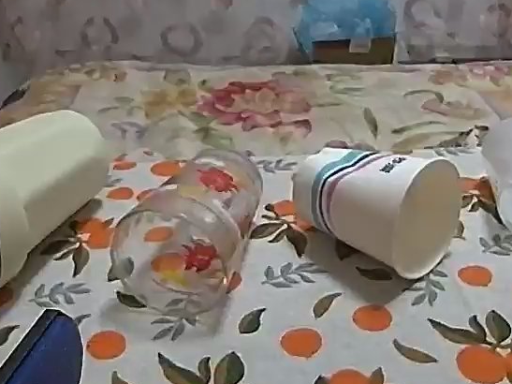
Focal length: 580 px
If a vertical line swept across the image from right to left, which would it hit last: the cream tumbler at column 1, row 195 or the white striped paper cup at column 381, row 205?

the cream tumbler

Turn the photo upside down with a half-turn. Is the cream tumbler at column 1, row 195 then to the left or right of the white striped paper cup at column 381, row 205?

right

